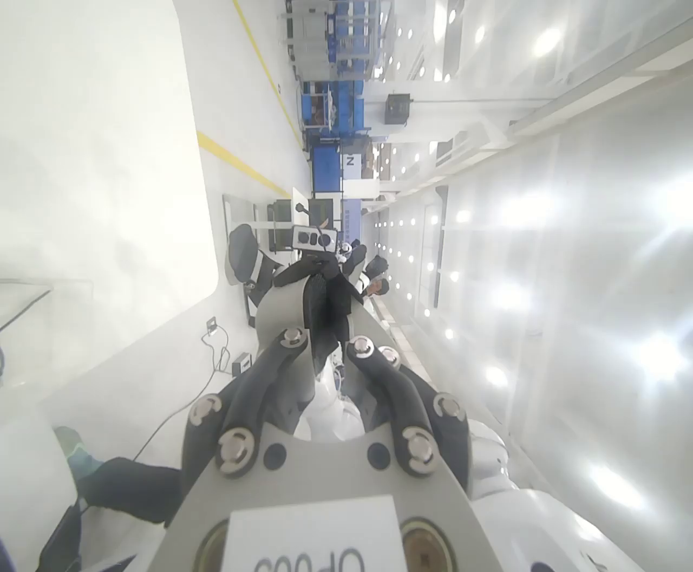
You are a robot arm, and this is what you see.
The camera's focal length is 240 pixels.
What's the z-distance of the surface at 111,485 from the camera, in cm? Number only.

77.7

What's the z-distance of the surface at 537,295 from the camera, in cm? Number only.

402.3

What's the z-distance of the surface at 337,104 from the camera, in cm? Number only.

486.1

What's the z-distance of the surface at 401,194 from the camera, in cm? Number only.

692.8

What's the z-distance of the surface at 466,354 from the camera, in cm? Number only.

531.7

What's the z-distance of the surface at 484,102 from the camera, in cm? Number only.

453.4

